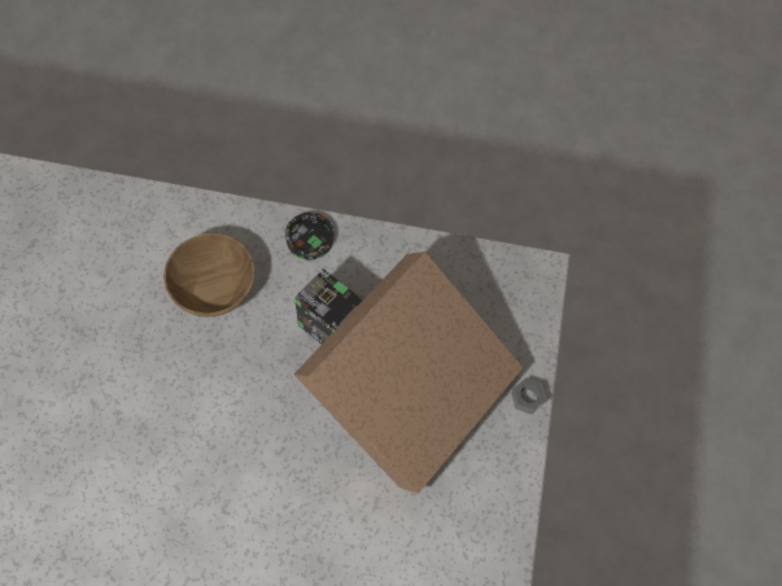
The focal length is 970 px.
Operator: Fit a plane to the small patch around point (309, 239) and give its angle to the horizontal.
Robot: 0 degrees
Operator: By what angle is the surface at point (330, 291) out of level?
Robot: 0 degrees
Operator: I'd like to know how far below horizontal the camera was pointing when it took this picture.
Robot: 66 degrees
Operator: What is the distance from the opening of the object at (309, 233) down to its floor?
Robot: 10 mm
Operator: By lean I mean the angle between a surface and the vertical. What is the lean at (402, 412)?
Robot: 58 degrees
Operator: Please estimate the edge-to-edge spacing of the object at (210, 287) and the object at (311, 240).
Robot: 57 mm
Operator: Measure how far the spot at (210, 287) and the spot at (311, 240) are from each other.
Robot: 130 mm
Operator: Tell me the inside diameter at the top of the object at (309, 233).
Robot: 49 mm
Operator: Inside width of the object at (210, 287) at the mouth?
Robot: 95 mm
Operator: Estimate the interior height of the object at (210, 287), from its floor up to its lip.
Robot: 45 mm
